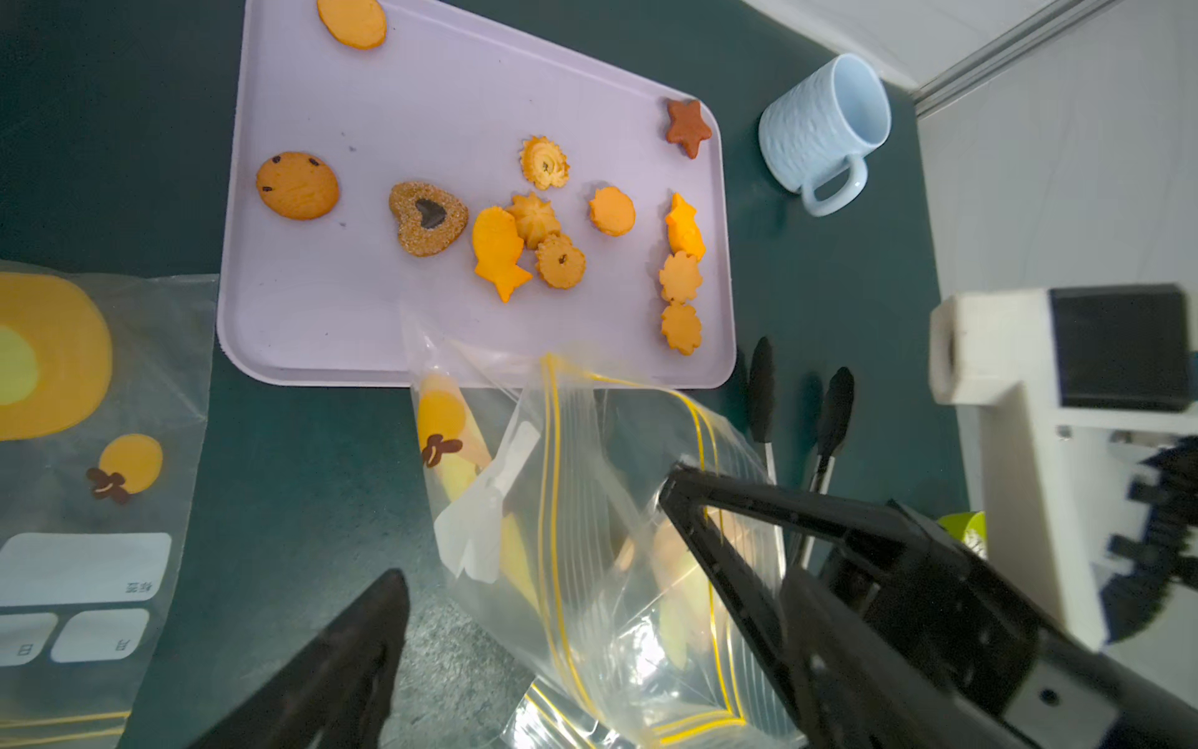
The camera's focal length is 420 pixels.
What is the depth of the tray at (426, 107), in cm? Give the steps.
Actual span: about 38.9 cm
Edge pixels: (229, 192), (723, 195)
Span in pixels = sqrt((723 - 229)^2 + (195 - 192)^2) = 494 px
Depth = focal length * actual span / span in pixels = 420 * 38.9 / 494 = 33.1 cm
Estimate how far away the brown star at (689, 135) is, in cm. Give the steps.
Actual span: about 4.7 cm
Edge pixels: (688, 154), (691, 101)
Span in pixels = sqrt((691 - 688)^2 + (154 - 101)^2) = 53 px
Depth = focal length * actual span / span in pixels = 420 * 4.7 / 53 = 37.2 cm
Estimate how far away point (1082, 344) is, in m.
0.108
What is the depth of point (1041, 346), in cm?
11.2
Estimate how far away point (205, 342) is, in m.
0.233
